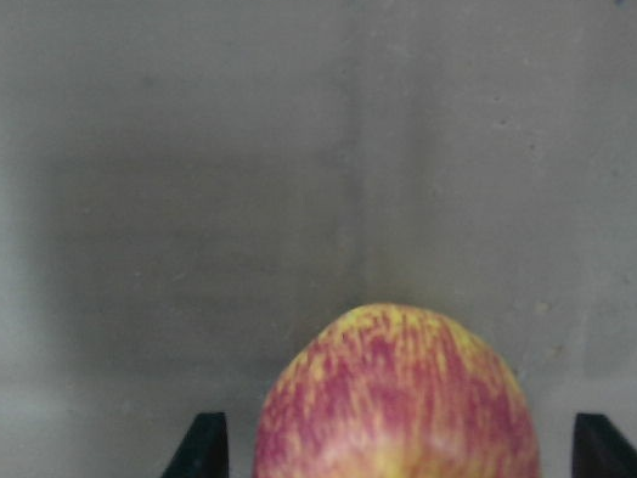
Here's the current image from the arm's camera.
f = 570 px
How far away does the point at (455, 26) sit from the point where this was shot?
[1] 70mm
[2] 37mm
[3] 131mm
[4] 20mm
3
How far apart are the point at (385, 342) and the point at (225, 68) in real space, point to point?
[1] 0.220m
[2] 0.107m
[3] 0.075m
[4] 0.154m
3
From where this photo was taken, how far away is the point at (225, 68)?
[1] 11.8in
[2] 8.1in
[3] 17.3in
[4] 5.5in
4
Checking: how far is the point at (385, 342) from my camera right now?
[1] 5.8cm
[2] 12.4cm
2
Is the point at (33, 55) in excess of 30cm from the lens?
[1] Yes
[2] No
2
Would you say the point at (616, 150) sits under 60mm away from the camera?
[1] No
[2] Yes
1
